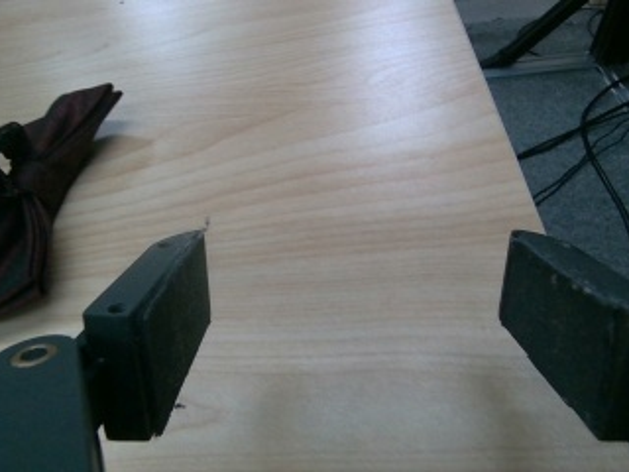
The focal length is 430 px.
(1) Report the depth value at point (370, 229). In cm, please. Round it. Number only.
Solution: 15
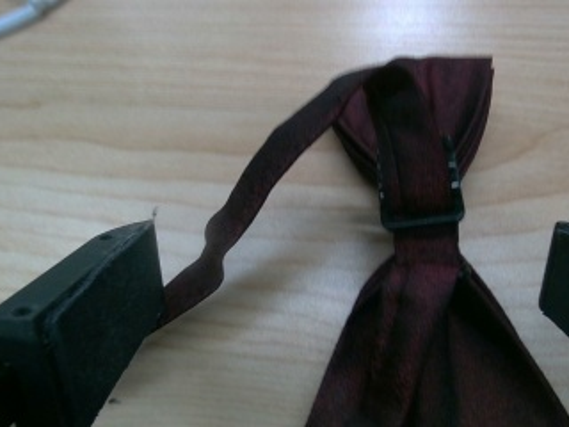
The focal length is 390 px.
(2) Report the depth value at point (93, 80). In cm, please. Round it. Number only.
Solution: 16
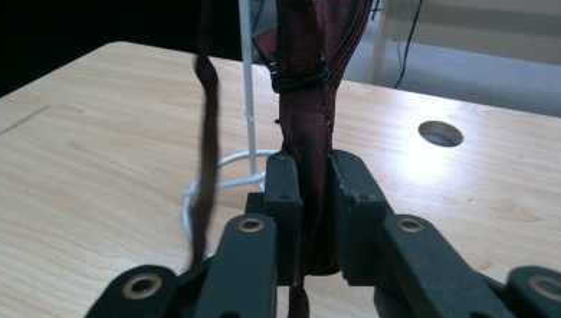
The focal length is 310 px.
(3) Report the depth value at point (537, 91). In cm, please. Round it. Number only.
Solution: 163
